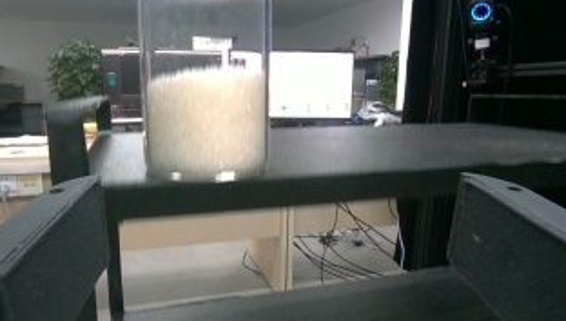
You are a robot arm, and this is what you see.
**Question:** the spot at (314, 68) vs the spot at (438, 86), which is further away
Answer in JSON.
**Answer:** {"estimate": "spot at (314, 68)"}

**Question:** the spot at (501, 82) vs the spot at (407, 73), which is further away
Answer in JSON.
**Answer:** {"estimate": "spot at (407, 73)"}

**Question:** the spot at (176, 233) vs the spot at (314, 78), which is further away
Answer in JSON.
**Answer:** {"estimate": "spot at (314, 78)"}

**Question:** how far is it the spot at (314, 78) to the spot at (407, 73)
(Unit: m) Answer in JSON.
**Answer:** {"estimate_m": 0.56}

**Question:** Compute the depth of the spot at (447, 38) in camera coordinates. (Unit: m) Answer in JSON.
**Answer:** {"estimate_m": 1.34}

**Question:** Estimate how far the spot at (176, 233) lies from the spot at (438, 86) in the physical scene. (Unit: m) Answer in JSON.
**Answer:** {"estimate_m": 1.05}

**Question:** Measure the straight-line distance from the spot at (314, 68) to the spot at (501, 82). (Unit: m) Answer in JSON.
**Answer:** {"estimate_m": 0.90}

